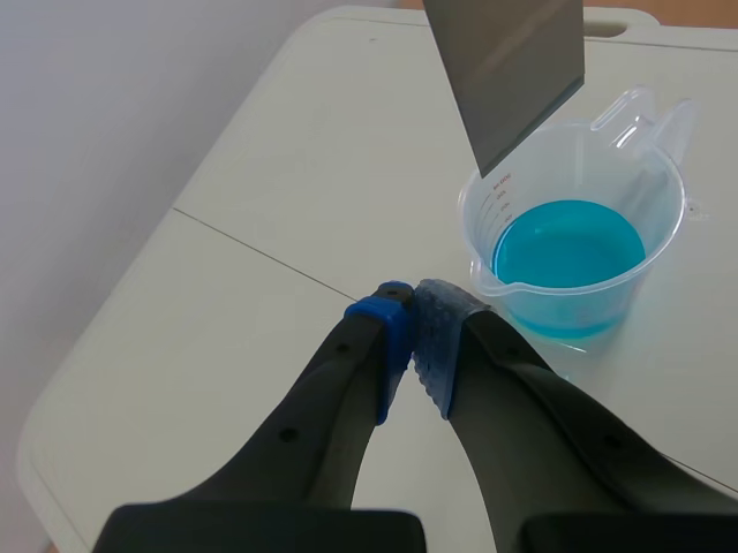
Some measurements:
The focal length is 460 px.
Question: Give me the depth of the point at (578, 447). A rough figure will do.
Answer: The point at (578, 447) lies at roughly 7 cm from the camera.

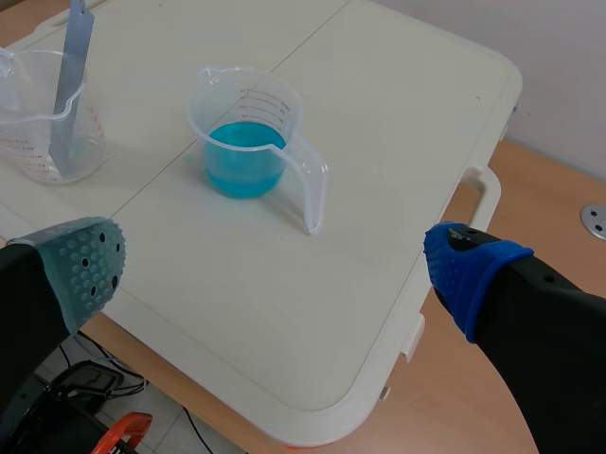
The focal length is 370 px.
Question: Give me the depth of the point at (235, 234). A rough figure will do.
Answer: The point at (235, 234) lies at roughly 33 cm from the camera.

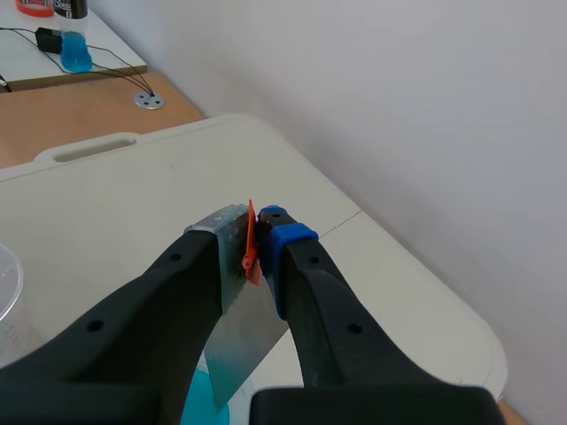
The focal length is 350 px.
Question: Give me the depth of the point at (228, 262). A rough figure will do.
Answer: The point at (228, 262) lies at roughly 11 cm from the camera.

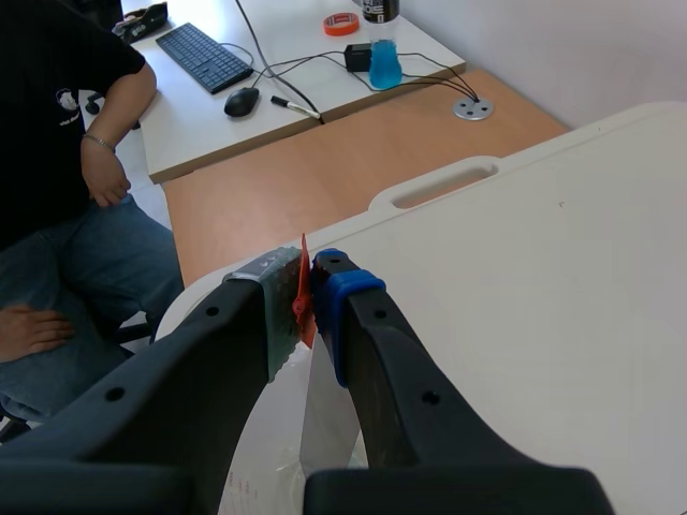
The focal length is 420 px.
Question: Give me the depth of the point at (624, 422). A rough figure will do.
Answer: The point at (624, 422) lies at roughly 24 cm from the camera.

